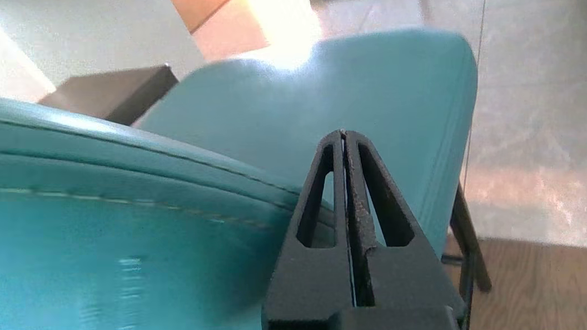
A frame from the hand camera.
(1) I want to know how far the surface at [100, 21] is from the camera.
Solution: Looks like 1183 mm.
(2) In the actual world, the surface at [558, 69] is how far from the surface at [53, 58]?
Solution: It comes to 1609 mm.
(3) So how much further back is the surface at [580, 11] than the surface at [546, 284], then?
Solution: The gap is 594 mm.
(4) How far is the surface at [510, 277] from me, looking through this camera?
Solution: 747 mm.
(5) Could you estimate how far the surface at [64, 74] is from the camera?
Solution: It's roughly 1118 mm from the lens.
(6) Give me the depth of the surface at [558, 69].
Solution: The surface at [558, 69] sits about 1138 mm away.
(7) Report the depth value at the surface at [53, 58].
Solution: Close to 1090 mm.
